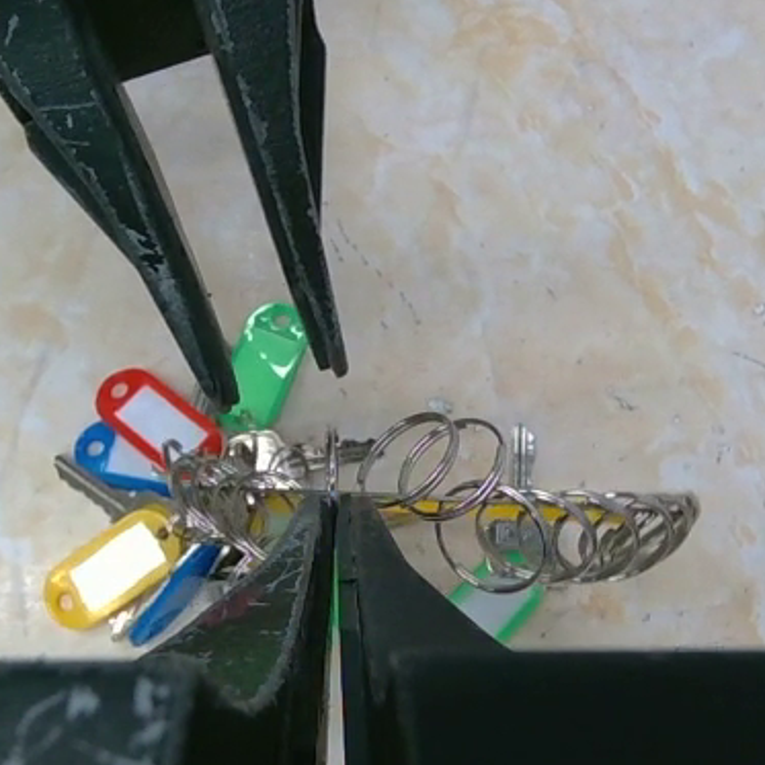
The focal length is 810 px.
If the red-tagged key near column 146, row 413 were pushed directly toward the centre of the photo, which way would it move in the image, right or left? right
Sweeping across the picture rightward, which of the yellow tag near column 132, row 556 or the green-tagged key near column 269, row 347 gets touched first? the yellow tag
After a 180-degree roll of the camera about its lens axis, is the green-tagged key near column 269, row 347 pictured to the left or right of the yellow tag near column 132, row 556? left
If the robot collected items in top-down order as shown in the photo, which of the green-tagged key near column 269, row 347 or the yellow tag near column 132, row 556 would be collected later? the yellow tag
